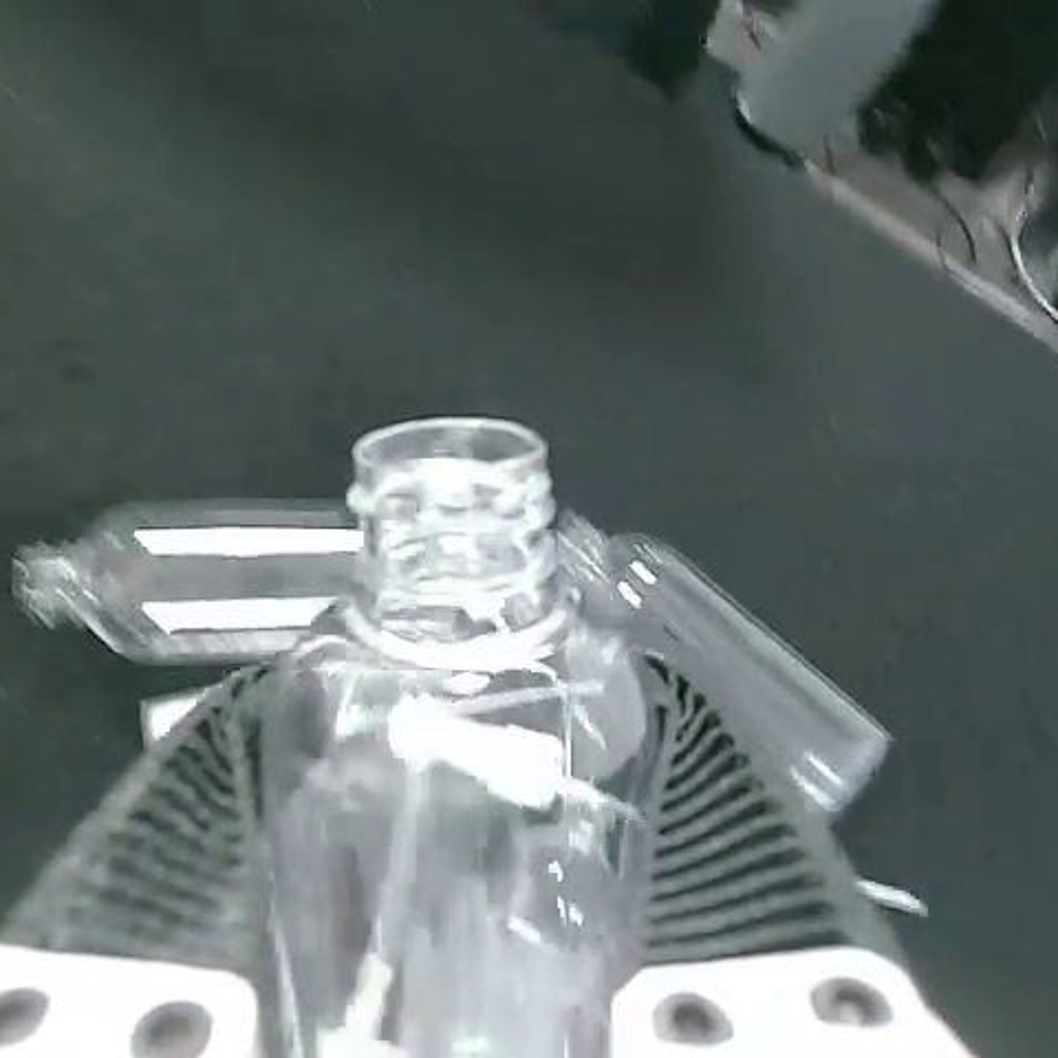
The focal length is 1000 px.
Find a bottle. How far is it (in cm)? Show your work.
Position in the image: (177, 583)
Opposite edges: (187, 503), (187, 662)
Apparent size = 662 - 503 = 159 px
Physical size ≈ 4.5 cm
Depth = focal length × physical size / apparent size = 1000 × 4.5 / 159 = 28.3 cm
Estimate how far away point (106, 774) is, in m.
0.27
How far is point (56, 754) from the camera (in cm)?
27.1
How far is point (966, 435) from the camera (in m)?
0.37
